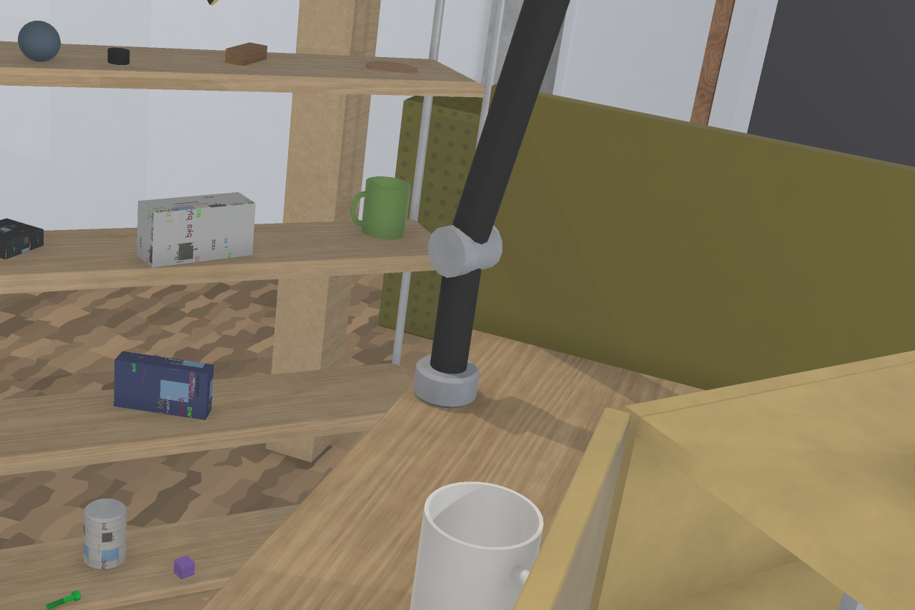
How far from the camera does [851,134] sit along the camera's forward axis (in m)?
2.542

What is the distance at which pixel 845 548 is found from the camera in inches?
19.43

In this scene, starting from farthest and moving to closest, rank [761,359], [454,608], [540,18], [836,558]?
[761,359] > [540,18] > [454,608] > [836,558]

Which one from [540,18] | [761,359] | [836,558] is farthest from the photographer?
[761,359]

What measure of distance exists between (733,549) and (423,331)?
8.292 feet

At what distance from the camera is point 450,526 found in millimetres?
844

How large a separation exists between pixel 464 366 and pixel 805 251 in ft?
1.283

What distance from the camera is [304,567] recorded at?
89.4 cm

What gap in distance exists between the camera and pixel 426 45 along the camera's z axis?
3.529m

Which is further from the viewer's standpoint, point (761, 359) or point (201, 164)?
point (201, 164)

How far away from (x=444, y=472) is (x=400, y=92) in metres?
0.899

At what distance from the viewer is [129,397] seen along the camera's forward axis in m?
1.959

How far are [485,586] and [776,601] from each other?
197mm

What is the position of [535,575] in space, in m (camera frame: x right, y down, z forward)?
(0.031, 0.107, 0.445)

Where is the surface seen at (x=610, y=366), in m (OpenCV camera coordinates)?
(0.182, 0.073, 1.330)

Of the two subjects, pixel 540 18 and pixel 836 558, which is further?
pixel 540 18

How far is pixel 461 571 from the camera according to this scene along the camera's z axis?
769 mm

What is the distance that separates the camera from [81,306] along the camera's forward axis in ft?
10.162

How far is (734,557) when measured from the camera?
2.247 ft

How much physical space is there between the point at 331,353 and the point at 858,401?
1875mm

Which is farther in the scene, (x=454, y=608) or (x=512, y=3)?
(x=512, y=3)

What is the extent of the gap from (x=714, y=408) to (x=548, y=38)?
0.505 metres

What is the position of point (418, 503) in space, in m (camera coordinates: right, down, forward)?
(-0.035, 0.178, 1.001)
